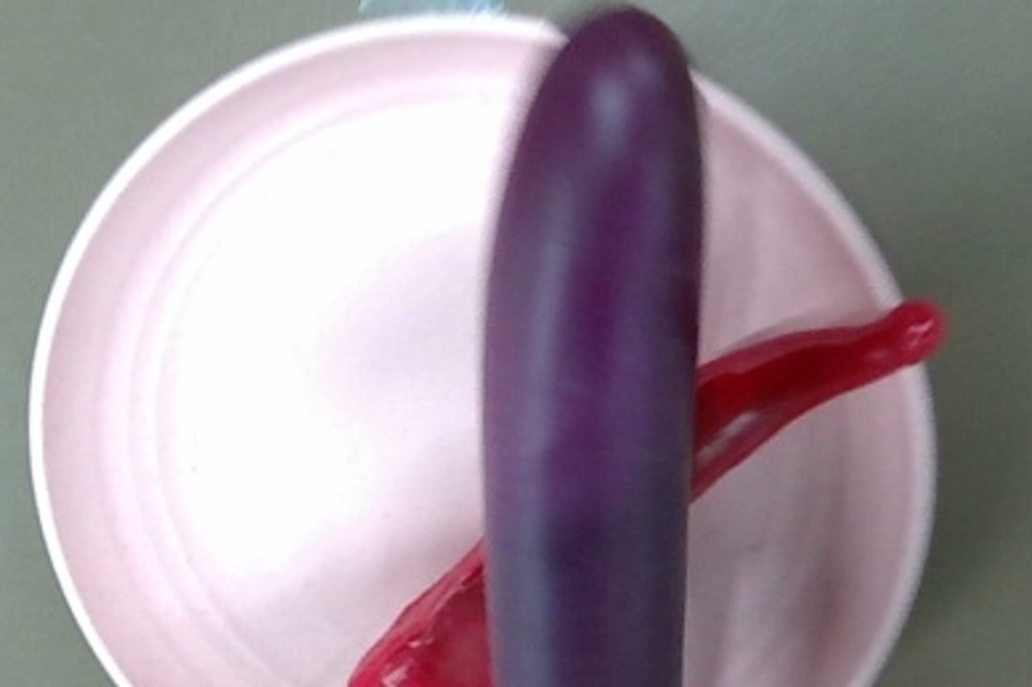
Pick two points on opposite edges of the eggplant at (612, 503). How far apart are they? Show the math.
Actual size ≈ 3.1 cm
Opposite edges: (486, 499), (688, 506)
Apparent size = sqrt((688 - 486)^2 + (506 - 499)^2) = 202 px
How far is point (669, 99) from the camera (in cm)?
13.7
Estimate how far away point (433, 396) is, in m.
0.24
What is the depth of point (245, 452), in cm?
24.2
